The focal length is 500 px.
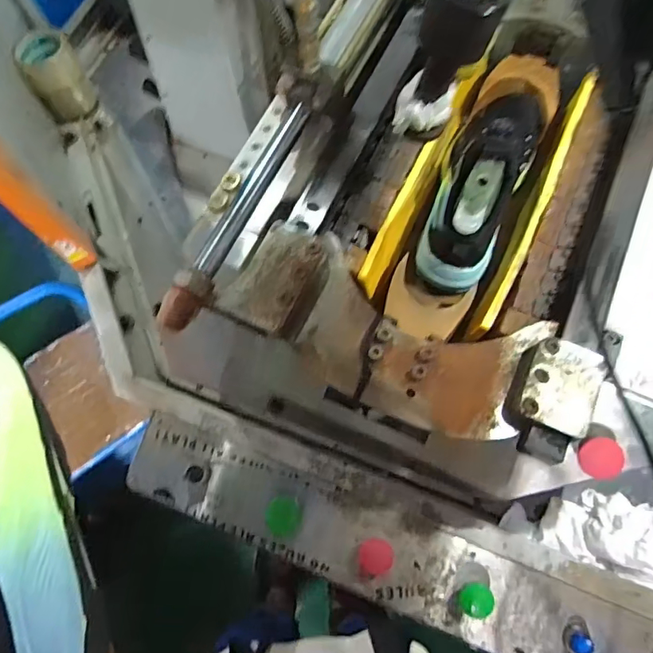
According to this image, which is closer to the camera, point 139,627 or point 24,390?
point 24,390

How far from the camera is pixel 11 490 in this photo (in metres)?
0.337

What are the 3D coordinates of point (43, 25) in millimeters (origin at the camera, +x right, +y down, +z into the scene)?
(-495, -526, 872)

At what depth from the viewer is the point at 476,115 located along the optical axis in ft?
2.236

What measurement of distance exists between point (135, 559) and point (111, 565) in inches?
2.38

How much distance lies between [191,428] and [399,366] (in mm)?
317

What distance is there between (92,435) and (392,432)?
71.9cm

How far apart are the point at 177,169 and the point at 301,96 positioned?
45.1 centimetres

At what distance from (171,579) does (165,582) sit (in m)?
0.018

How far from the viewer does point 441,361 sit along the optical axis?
1.560 feet

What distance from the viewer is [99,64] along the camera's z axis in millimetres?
1015

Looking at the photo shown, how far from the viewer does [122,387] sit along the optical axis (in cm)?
66.9

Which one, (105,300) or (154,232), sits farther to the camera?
(154,232)

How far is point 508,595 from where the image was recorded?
0.579 m

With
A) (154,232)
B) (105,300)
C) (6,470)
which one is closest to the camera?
(6,470)

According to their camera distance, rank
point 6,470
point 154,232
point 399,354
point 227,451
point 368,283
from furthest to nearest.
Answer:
point 154,232
point 227,451
point 368,283
point 399,354
point 6,470

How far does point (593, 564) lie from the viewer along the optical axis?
24.11 inches

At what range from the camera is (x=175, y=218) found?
866mm

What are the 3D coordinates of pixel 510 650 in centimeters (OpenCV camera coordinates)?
(20.9, 36.7, 56.6)

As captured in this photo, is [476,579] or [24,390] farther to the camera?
[476,579]

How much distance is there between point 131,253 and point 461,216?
57.9 cm

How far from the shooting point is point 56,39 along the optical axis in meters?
0.876

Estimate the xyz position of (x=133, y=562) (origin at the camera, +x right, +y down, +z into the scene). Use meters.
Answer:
(-0.530, 0.648, 1.369)
